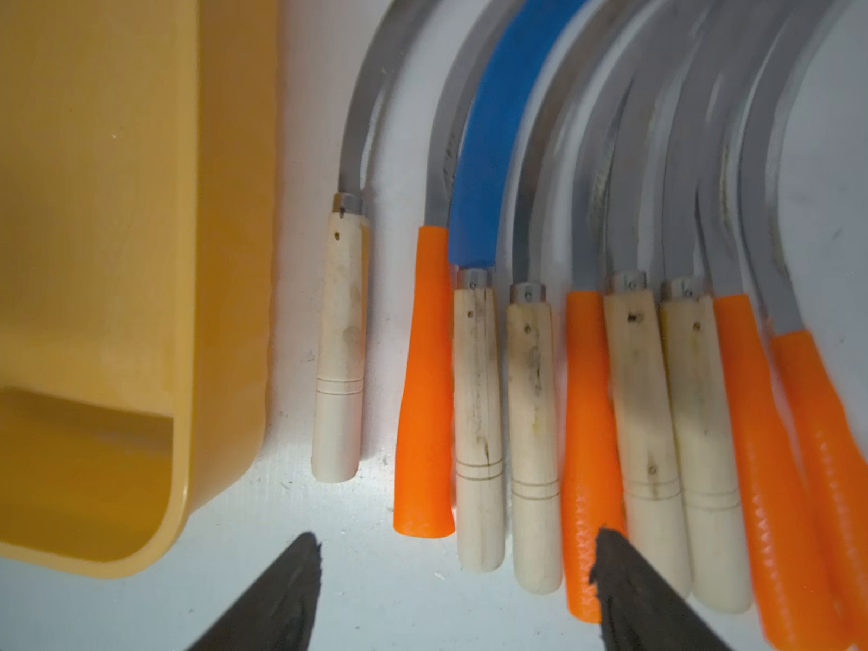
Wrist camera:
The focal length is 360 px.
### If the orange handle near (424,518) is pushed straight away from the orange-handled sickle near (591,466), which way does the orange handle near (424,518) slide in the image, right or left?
left

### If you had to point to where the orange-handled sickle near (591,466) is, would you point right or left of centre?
right

